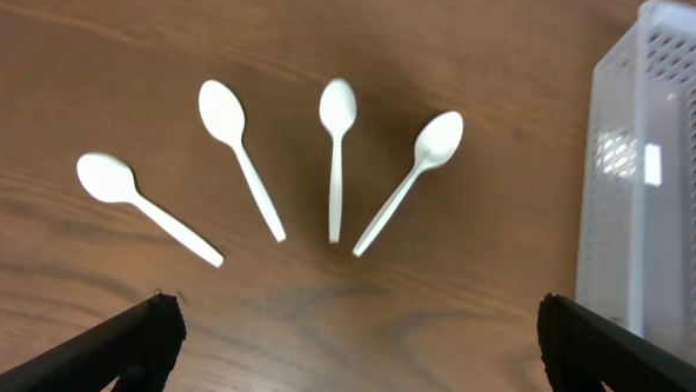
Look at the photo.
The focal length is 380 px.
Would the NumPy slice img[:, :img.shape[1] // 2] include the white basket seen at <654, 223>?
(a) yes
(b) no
b
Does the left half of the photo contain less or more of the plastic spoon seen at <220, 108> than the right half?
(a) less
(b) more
b
